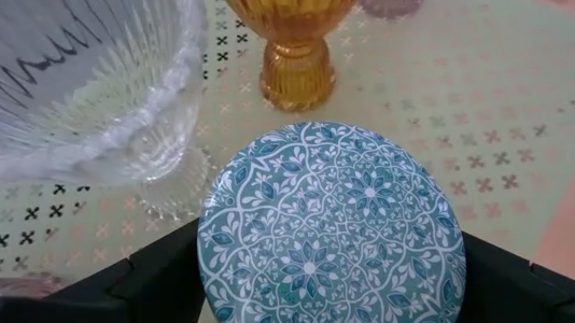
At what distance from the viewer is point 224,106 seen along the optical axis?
0.593 feet

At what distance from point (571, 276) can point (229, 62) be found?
0.18m

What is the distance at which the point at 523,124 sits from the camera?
16.6 centimetres

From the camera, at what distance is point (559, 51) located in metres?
0.18

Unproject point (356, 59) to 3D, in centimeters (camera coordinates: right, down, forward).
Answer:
(3.7, -5.4, 18.8)

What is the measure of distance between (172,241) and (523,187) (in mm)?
149

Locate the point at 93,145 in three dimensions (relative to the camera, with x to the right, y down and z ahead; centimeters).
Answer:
(-3.7, -0.3, 6.6)

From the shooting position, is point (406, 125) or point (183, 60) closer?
point (183, 60)

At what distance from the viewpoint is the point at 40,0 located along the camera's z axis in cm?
9.3

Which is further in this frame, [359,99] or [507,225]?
[359,99]

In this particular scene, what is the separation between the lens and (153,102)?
71 millimetres

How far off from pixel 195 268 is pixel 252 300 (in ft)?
0.07

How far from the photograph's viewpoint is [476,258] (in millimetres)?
78

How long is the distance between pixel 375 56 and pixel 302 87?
0.159 feet

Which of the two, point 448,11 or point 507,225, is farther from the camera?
point 448,11

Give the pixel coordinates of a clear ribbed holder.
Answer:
(66, 72)

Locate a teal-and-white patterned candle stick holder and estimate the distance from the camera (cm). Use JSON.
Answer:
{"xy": [333, 244], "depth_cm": 7.4}

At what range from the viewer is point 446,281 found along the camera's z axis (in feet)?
0.24

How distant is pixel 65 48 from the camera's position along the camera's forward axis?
97 mm
